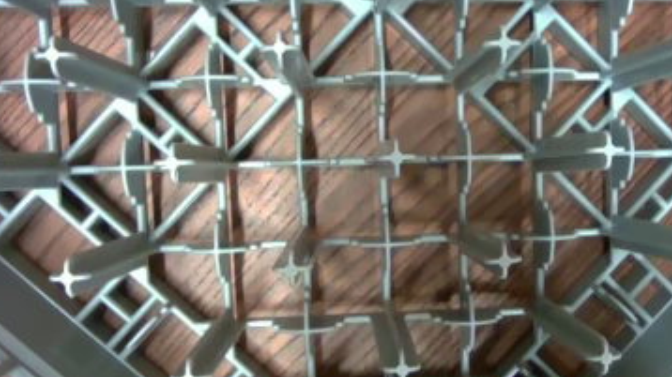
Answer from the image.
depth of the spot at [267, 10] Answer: Around 28.9cm.
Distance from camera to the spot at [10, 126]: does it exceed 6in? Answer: yep
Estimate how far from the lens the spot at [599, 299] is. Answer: The depth is 29.0cm.
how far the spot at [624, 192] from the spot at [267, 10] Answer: Roughly 19.1cm in a straight line.
